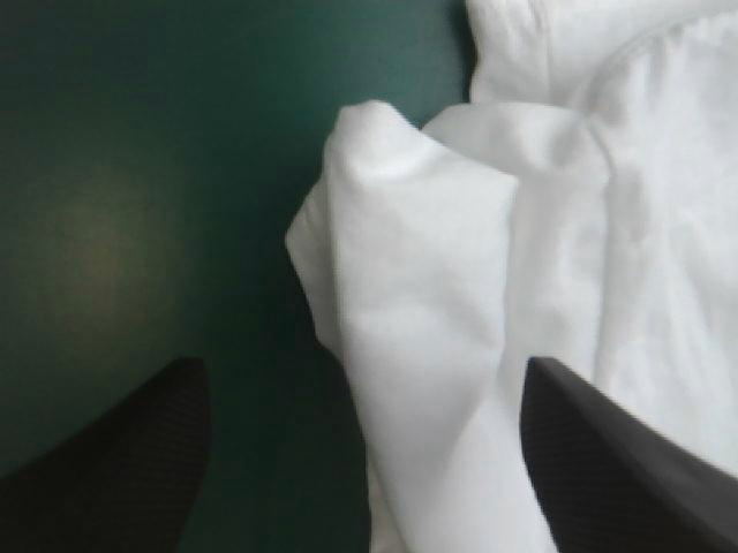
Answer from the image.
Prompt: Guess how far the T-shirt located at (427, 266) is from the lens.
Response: The camera is 12.6 cm from the T-shirt located at (427, 266).

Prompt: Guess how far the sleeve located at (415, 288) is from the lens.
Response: The camera is 12.6 cm from the sleeve located at (415, 288).

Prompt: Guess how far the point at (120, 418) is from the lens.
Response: The camera is 9.0 cm from the point at (120, 418).

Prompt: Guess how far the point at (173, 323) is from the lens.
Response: The camera is 16.9 cm from the point at (173, 323).

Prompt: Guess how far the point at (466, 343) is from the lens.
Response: The camera is 13.1 cm from the point at (466, 343).

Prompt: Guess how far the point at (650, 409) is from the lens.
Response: The camera is 16.1 cm from the point at (650, 409).

